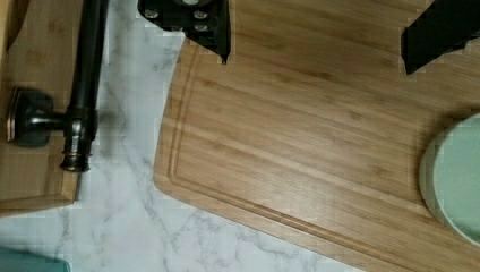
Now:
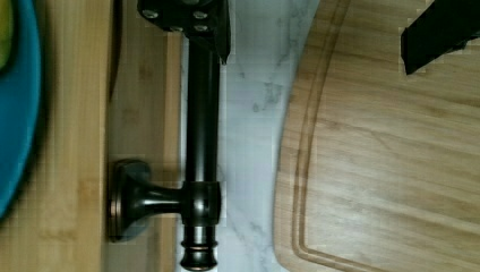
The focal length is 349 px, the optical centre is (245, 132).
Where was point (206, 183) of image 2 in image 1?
[84, 108]
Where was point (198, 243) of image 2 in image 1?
[74, 151]
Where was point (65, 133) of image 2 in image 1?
out of view
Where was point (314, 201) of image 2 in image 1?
[187, 141]
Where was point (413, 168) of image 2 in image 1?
[263, 120]
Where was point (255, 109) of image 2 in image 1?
[154, 69]
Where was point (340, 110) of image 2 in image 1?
[213, 72]
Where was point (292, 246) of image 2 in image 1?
[168, 174]
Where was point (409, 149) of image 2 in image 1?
[261, 105]
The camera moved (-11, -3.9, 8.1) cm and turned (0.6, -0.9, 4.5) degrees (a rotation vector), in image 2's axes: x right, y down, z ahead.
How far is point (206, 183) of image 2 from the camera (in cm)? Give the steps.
In image 1: (84, 108)
Lens distortion: small
Corrected for the turn = (84, 108) rotated by (-0.6, 0.9, -4.5) degrees = (89, 124)
Parallax in x = 89 - 206 = -117 px
Pixels from centre = 89 - 245 = -156 px
Depth = (focal length * move right - pixels from centre * move ahead) / parallax = (349 * (-11) - (-156) * 8.1) / (-117) = (-3839 - (-1263.6)) / (-117) = -2575.4 / (-117) = 22.0 cm
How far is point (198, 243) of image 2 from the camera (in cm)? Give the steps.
In image 1: (74, 151)
Lens distortion: small
Corrected for the turn = (74, 151) rotated by (-0.6, 0.9, -4.5) degrees = (83, 168)
Parallax in x = 83 - 198 = -115 px
Pixels from centre = 83 - 245 = -162 px
Depth = (focal length * move right - pixels from centre * move ahead) / parallax = (349 * (-11) - (-162) * 8.1) / (-115) = (-3839 - (-1312.2)) / (-115) = -2526.8 / (-115) = 22.0 cm
